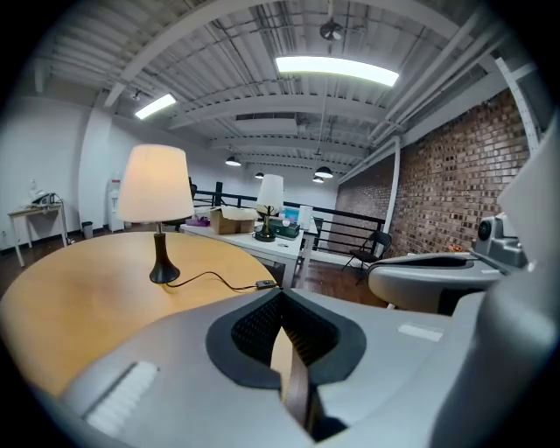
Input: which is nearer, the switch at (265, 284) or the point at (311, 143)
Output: It looks like the switch at (265, 284) is nearer.
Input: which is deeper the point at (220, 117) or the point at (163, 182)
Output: The farther one is the point at (220, 117).
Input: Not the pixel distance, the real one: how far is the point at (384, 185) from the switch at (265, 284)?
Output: That's roughly 3.12 meters.
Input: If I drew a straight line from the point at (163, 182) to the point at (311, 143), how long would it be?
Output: That's roughly 4.20 meters.
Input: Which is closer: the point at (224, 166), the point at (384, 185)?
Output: Closer: the point at (384, 185)
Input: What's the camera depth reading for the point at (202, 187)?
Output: Estimated at 4.55 meters.
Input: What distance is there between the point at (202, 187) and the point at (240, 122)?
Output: About 2.98 meters, straight-line.
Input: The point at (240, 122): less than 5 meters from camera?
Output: Yes.
